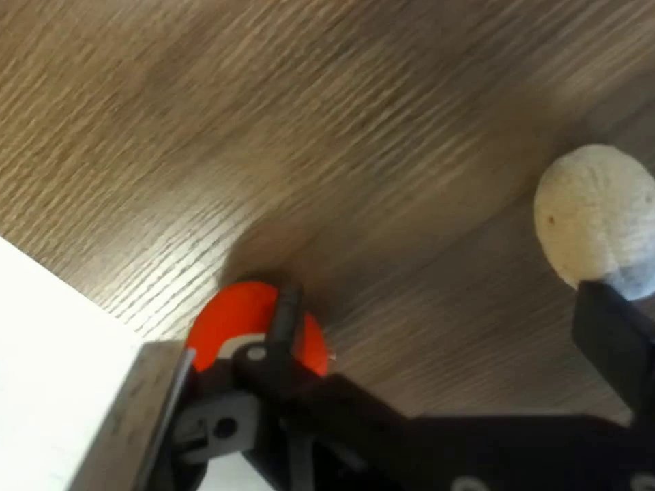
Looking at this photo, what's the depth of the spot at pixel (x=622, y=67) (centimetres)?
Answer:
The camera is 14.0 cm from the spot at pixel (x=622, y=67).
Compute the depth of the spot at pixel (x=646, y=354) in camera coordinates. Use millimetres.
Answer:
Looks like 113 mm.
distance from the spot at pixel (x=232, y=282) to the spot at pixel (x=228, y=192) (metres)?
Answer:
I'd say 0.038 m.
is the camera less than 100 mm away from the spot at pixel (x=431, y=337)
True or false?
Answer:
False
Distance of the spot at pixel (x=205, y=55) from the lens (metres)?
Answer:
Maybe 0.151 m.
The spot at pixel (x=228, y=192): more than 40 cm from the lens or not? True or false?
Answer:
False
